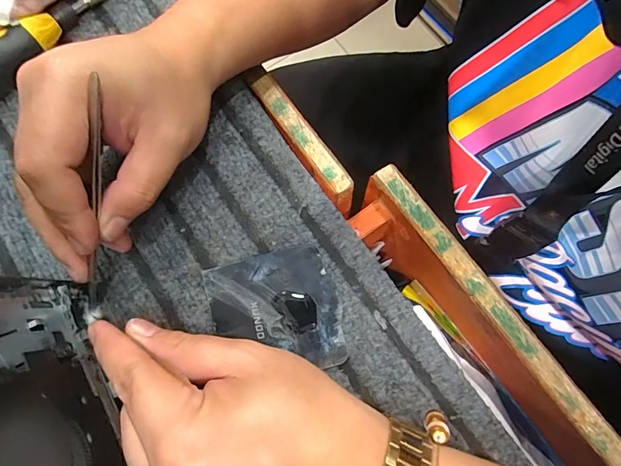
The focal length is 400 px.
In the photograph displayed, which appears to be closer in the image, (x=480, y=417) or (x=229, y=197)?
(x=480, y=417)

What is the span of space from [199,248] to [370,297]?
0.12m

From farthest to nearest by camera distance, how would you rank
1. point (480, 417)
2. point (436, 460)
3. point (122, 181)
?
point (480, 417) > point (122, 181) > point (436, 460)

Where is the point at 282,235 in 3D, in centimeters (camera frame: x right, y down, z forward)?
(-1.9, 0.2, 26.8)

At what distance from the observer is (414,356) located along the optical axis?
0.813 ft

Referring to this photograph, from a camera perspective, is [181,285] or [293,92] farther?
[293,92]

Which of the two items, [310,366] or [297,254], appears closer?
[310,366]

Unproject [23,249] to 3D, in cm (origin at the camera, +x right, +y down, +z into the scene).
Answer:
(-18.9, 1.1, 26.5)

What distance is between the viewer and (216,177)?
10.97 inches

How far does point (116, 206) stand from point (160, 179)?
27 mm

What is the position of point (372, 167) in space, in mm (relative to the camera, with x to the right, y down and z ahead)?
(77, -81, 501)

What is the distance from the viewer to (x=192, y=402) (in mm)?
164

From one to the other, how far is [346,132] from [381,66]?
0.308 ft

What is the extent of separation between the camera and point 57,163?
18.2cm

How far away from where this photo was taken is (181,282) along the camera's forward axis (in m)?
0.26

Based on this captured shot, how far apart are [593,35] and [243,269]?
24.2cm

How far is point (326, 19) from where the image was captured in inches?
12.15

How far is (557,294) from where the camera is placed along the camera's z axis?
0.980ft

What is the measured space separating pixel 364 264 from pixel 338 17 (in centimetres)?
20.1

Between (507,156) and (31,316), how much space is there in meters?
0.32

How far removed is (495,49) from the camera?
0.27 metres

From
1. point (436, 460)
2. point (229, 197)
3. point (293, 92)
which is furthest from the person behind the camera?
point (293, 92)

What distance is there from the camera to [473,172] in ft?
1.06
